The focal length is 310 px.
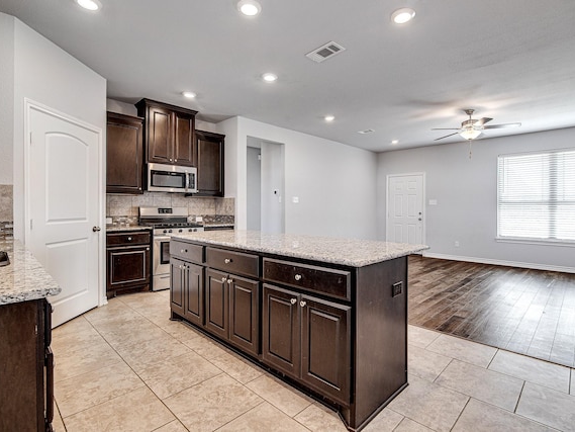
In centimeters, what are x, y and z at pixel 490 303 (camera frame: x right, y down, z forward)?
(253, 108, 378)

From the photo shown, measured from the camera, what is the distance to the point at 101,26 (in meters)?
2.63

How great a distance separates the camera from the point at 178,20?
2.53 meters

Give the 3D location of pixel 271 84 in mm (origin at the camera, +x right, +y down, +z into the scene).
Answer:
(-194, -1602, 3774)

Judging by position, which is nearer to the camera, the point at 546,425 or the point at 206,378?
the point at 546,425

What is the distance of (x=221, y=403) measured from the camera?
1.86m

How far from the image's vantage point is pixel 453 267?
19.9 feet

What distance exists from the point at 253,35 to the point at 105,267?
3.08 m

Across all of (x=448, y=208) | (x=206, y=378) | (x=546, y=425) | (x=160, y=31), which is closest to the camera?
(x=546, y=425)

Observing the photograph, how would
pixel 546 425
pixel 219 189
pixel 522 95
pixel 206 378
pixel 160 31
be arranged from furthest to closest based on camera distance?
pixel 219 189 → pixel 522 95 → pixel 160 31 → pixel 206 378 → pixel 546 425

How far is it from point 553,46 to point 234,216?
4.33 metres

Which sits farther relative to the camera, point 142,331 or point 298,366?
point 142,331

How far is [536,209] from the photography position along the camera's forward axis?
593cm

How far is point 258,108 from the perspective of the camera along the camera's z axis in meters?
4.68

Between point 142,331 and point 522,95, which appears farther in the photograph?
point 522,95

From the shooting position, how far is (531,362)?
2320mm

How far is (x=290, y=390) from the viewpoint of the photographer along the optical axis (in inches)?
78.2

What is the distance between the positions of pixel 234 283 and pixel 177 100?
3146 millimetres

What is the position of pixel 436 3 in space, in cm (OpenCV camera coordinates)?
(109, -155, 223)

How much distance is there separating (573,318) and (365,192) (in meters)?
4.99

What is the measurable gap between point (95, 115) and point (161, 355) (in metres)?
2.76

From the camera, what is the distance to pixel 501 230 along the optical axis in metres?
6.31

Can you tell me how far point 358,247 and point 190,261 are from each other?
1597 mm
